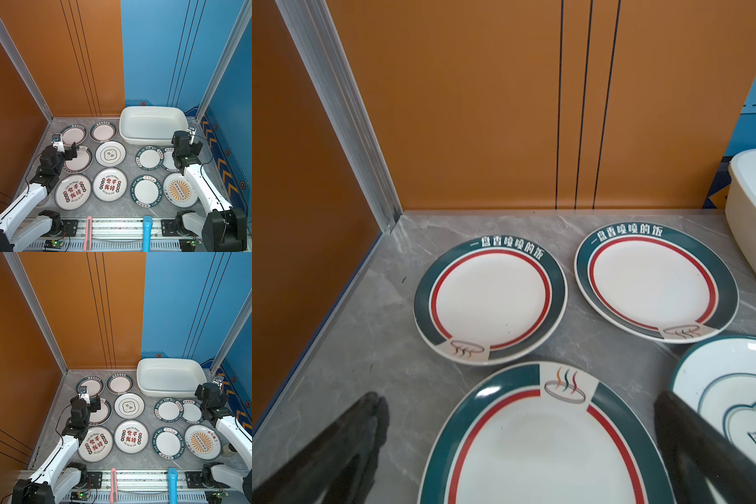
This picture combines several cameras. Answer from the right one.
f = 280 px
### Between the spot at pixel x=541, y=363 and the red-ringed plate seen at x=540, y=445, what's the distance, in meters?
0.069 m

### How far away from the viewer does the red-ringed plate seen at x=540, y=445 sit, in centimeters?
26.7 cm

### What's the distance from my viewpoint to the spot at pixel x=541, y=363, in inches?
11.7 in

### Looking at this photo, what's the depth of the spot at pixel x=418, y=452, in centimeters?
27.6 cm

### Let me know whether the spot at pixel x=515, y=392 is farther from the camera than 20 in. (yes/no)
no

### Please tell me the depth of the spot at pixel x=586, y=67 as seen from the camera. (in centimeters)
39.9 cm

